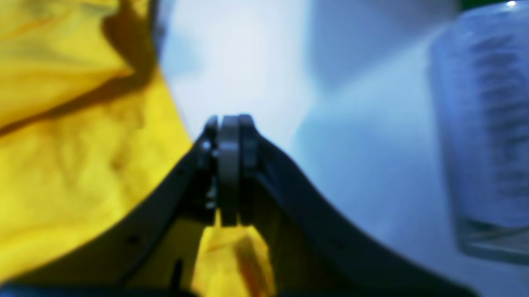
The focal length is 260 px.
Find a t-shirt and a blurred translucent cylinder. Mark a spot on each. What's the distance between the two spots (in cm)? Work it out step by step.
T-shirt: at (22, 167), depth ≈ 18.1 cm
Blurred translucent cylinder: at (488, 133), depth ≈ 16.2 cm
Difference across the image ≈ 30.6 cm
Depth difference = 18.1 − 16.2 = 1.9 cm
Total distance = √(difference across the image² + depth difference²) = √(30.6² + 1.9²) = 30.7 cm
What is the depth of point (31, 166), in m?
0.181
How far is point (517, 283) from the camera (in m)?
0.171
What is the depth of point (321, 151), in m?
0.181
